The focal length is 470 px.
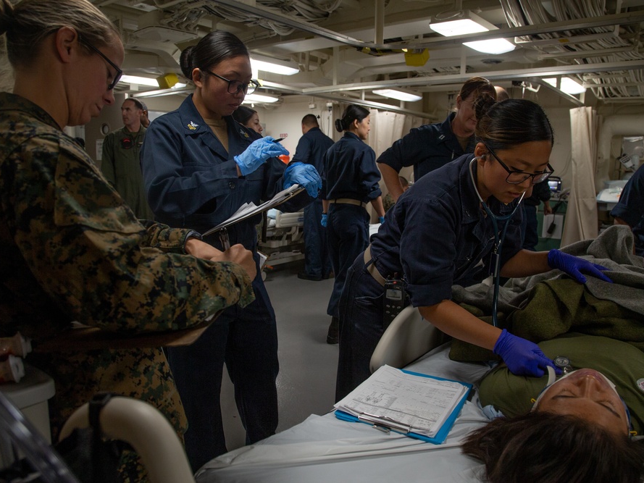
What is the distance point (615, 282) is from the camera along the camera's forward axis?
5.74 feet

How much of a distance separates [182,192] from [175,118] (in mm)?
325

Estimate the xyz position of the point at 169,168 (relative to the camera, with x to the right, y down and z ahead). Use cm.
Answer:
(-54, -26, 168)

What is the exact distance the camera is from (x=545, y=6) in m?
3.51

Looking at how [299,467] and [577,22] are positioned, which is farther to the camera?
[577,22]

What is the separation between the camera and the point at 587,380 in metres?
1.35

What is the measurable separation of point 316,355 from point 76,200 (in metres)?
2.90

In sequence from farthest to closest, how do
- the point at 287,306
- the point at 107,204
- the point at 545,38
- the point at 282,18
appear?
the point at 287,306 > the point at 545,38 > the point at 282,18 > the point at 107,204

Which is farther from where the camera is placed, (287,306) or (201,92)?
(287,306)

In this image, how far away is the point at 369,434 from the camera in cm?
124

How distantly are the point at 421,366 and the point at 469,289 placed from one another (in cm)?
48

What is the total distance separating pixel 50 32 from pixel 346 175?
3.27 m

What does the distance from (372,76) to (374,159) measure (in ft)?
12.6

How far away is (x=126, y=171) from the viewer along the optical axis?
424cm

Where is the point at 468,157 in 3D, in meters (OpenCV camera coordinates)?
(0.51, -0.29, 1.63)

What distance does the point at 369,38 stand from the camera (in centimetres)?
513

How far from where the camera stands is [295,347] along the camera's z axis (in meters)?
3.64

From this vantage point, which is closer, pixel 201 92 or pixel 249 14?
pixel 201 92

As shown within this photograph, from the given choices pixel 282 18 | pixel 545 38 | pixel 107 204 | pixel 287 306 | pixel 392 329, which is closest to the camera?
pixel 107 204

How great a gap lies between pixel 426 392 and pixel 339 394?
2.07ft

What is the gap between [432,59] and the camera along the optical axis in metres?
5.74

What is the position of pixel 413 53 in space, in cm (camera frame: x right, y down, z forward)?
(71, -146, 360)

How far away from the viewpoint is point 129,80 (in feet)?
18.5
